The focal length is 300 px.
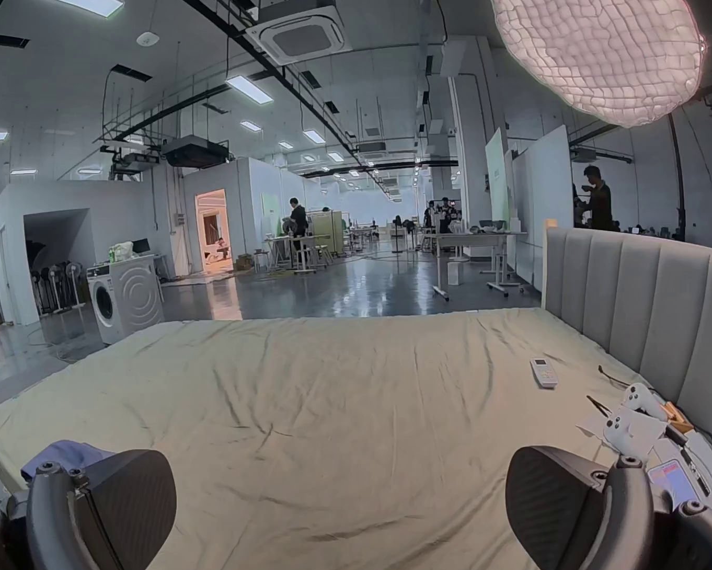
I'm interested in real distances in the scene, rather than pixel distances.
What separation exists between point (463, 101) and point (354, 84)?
319.6 centimetres

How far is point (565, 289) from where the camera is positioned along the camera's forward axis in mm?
938

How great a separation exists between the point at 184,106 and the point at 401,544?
6.55 metres

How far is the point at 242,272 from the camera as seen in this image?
6875 mm

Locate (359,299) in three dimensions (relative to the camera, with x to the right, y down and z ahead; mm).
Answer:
(43, 182, 3645)

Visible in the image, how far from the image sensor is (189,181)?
7.24m

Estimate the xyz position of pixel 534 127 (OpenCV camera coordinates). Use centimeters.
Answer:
(461.5, -415.0, 616.3)

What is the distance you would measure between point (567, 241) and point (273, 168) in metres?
8.09

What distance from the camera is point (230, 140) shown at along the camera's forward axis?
7.22 m

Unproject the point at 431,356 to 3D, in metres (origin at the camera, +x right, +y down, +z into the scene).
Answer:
(0.219, 0.204, 0.826)

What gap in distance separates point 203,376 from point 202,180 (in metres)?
8.11

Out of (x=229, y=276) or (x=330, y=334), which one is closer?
(x=330, y=334)

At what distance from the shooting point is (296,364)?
0.83m

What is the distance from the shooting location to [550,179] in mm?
2589

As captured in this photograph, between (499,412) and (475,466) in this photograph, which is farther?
(499,412)

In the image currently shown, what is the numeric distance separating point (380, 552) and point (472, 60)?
765.0 centimetres

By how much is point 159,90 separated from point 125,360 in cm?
792.2

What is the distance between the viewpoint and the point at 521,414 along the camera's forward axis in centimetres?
50.9

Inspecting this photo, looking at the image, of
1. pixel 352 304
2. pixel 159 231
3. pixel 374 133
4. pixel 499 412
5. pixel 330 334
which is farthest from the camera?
pixel 374 133

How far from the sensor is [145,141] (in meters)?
5.96

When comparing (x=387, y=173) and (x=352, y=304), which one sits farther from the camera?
(x=387, y=173)

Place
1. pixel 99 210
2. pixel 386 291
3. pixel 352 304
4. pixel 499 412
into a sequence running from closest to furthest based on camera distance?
pixel 499 412 < pixel 352 304 < pixel 386 291 < pixel 99 210

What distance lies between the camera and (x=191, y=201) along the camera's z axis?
23.998 feet
